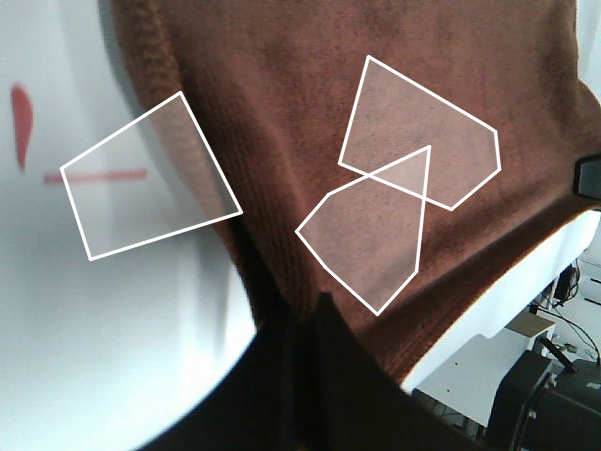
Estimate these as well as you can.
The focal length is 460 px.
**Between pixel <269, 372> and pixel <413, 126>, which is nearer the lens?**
pixel <269, 372>

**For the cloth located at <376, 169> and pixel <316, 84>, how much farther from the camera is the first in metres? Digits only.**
0.030

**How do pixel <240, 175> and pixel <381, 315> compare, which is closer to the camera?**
pixel <240, 175>

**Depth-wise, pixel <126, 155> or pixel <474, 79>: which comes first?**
pixel <126, 155>

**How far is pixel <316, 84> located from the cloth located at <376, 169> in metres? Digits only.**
0.047

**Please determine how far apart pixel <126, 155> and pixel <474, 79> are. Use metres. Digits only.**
0.191

